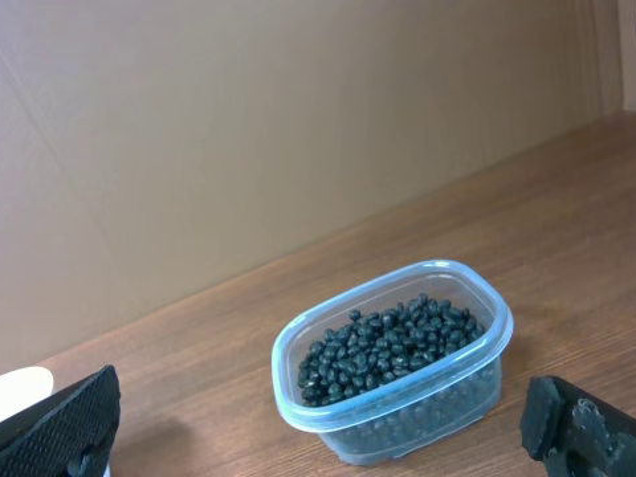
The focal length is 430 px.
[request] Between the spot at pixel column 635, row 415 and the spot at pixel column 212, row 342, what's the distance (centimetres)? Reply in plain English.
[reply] Between the spot at pixel column 635, row 415 and the spot at pixel column 212, row 342, the distance is 40.3 cm.
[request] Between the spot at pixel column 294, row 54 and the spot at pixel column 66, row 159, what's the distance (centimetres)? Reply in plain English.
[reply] Between the spot at pixel column 294, row 54 and the spot at pixel column 66, row 159, the distance is 32.1 cm.
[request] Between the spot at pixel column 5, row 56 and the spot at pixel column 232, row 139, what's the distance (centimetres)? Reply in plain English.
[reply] Between the spot at pixel column 5, row 56 and the spot at pixel column 232, row 139, the distance is 27.3 cm.
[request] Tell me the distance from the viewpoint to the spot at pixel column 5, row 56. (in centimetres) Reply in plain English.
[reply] Relative to the camera, the spot at pixel column 5, row 56 sits at a depth of 50.6 cm.
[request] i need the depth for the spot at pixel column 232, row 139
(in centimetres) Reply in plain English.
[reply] In camera coordinates, the spot at pixel column 232, row 139 has a depth of 57.3 cm.
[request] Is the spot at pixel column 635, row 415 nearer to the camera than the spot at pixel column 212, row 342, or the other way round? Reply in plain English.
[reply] Looking at the spot at pixel column 212, row 342 and the spot at pixel column 635, row 415, the camera sits closer to the spot at pixel column 635, row 415.
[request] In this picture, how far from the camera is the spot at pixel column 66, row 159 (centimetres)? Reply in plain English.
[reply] In camera coordinates, the spot at pixel column 66, row 159 has a depth of 55.5 cm.
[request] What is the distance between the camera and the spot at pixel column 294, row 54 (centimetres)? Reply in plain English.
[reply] Along the camera's viewing axis, the spot at pixel column 294, row 54 is 54.5 cm out.
